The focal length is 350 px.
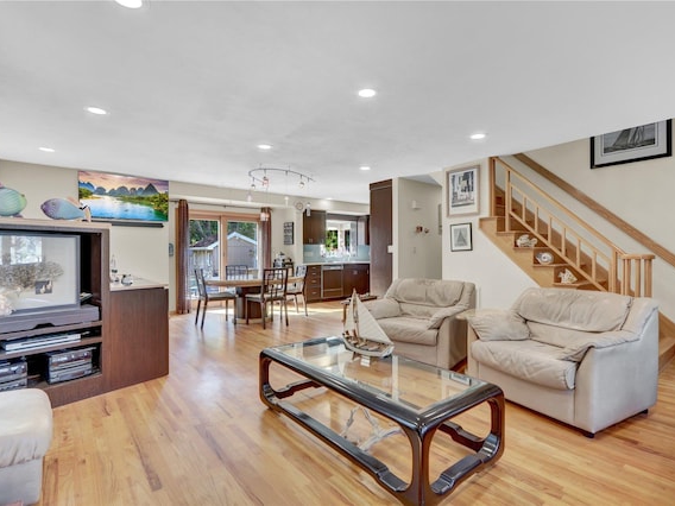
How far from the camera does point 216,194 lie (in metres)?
6.82

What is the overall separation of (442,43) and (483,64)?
41 centimetres

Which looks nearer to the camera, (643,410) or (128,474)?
(128,474)

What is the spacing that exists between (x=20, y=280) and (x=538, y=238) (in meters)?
5.26

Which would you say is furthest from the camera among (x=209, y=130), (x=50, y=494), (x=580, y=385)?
(x=209, y=130)

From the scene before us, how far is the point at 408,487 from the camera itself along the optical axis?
1603 mm

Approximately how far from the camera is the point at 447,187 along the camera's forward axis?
5350 millimetres

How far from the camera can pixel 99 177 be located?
5.61m

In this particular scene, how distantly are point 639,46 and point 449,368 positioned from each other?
9.29 ft

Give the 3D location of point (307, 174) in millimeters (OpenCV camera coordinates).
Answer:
(-481, -1279, 5759)

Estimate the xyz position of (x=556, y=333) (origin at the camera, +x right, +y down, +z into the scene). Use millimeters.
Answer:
(1831, 669, 2888)

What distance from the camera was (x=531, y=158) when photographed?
532 cm

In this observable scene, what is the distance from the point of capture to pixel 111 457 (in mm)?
2114

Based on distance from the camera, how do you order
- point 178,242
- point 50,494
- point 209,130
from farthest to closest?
point 178,242, point 209,130, point 50,494

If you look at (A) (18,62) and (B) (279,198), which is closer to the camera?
(A) (18,62)

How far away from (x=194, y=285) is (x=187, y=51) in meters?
5.81

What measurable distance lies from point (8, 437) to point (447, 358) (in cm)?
312

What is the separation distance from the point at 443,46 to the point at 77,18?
2004mm

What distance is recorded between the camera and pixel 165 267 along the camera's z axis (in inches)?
249

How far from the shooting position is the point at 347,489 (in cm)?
178

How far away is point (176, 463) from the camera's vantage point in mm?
2043

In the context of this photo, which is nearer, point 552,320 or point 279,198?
point 552,320

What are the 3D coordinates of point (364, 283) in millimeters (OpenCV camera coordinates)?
(698, 776, 9036)
